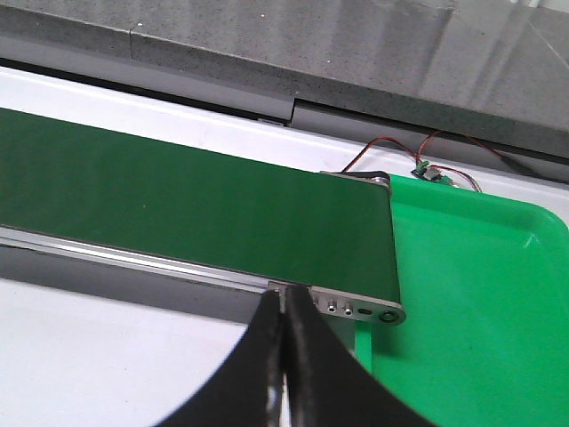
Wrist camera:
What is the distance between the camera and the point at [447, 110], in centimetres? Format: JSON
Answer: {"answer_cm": 57.4}
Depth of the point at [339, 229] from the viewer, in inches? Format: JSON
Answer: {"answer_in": 15.8}
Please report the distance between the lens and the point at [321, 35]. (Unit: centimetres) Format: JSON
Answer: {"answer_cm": 67.1}
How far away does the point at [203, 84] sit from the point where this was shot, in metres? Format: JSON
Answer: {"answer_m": 0.609}
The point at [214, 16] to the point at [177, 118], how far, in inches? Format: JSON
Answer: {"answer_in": 6.8}
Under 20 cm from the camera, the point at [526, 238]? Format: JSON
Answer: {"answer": false}
